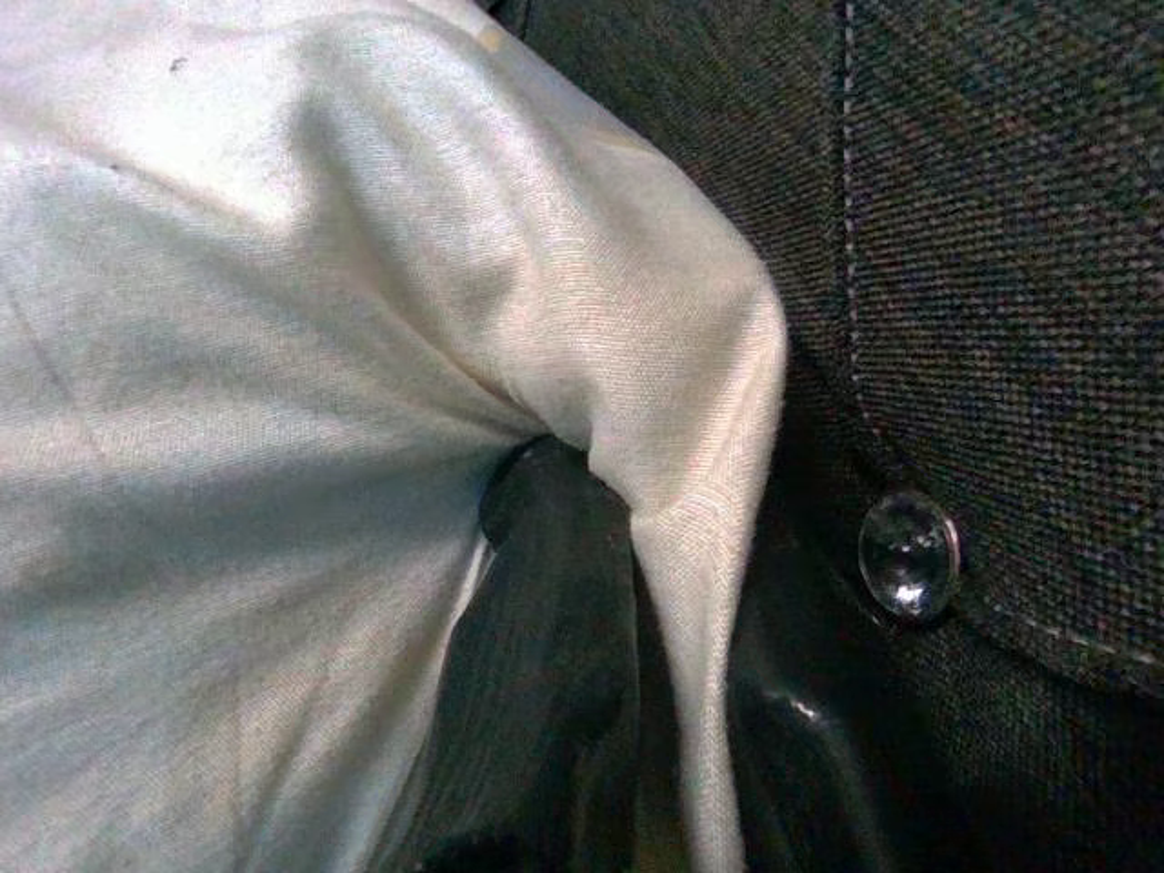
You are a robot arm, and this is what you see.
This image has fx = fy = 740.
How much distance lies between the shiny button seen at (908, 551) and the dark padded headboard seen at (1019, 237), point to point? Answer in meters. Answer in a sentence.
The Euclidean distance from the shiny button seen at (908, 551) to the dark padded headboard seen at (1019, 237) measures 0.032 m.

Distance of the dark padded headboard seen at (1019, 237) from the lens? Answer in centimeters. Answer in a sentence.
The dark padded headboard seen at (1019, 237) lies at roughly 6.2 cm from the camera.

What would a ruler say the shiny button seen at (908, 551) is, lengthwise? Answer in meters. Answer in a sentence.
End to end, the shiny button seen at (908, 551) spans about 0.014 m.

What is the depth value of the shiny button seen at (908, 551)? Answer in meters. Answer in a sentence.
The shiny button seen at (908, 551) appears at a camera distance of 0.076 m.

